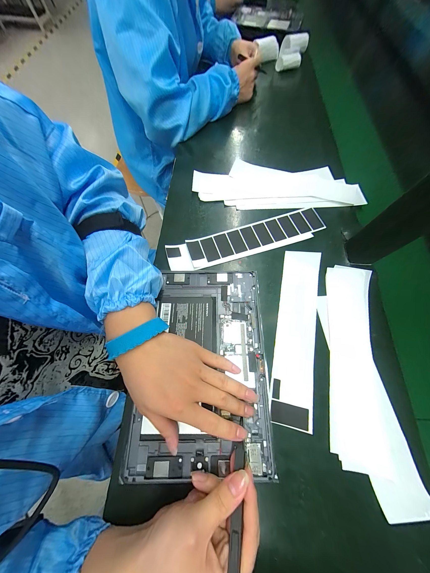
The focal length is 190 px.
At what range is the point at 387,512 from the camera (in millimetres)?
208

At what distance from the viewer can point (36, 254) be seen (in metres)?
0.180

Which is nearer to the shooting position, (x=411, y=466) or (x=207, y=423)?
(x=207, y=423)

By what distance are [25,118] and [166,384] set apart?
0.929ft

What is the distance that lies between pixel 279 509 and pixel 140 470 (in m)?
0.168

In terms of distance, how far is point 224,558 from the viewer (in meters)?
0.155

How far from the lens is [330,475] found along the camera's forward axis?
224 mm

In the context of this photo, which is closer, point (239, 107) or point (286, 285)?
point (286, 285)

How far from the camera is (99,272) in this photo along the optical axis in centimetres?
20.3

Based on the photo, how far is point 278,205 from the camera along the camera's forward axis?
1.253 feet

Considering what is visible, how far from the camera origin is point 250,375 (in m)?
0.243

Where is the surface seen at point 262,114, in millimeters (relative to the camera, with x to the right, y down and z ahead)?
(134, -489, 526)

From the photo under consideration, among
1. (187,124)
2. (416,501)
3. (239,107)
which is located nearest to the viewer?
(416,501)

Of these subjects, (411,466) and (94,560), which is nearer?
(94,560)

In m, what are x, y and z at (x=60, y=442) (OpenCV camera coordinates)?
(-0.151, 0.153, 0.181)

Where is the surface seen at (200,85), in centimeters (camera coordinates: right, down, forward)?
(-3.4, -48.6, 44.8)

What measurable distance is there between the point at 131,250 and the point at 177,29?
551 mm

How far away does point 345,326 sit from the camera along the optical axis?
0.290 m

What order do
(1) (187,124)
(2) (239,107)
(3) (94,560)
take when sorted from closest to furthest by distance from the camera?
(3) (94,560) → (1) (187,124) → (2) (239,107)

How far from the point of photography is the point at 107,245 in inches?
8.82

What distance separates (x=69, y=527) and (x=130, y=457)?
3.22 inches

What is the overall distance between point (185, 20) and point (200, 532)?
2.867 ft

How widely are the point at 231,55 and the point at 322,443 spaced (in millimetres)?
991
